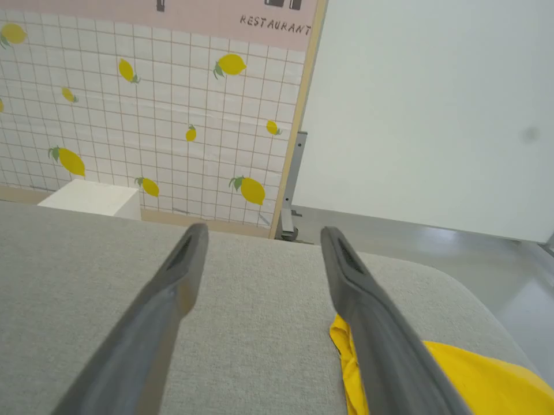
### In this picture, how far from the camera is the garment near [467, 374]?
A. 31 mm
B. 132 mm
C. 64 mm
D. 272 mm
D. 272 mm

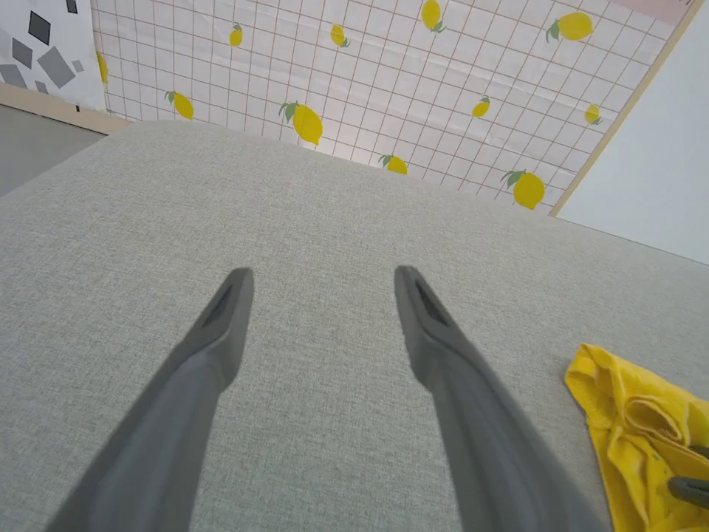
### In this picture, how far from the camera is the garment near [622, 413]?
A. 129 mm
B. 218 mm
B. 218 mm

